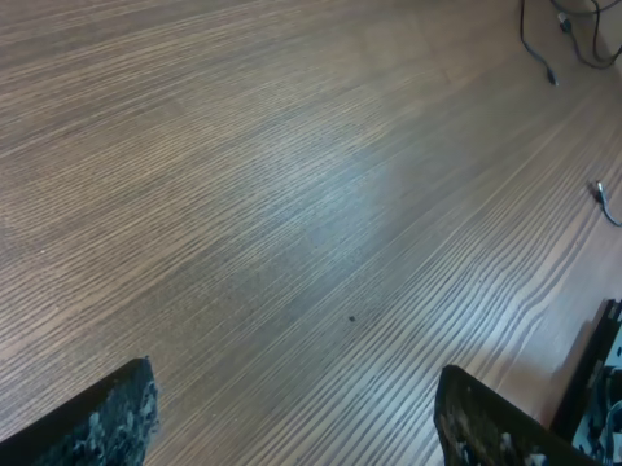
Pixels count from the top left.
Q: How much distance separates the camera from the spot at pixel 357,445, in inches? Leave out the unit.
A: 12.4
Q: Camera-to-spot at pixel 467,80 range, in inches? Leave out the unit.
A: 19.5
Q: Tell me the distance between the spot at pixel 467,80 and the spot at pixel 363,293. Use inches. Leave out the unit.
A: 12.0
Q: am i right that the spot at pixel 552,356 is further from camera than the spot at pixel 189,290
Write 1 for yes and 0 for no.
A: 1
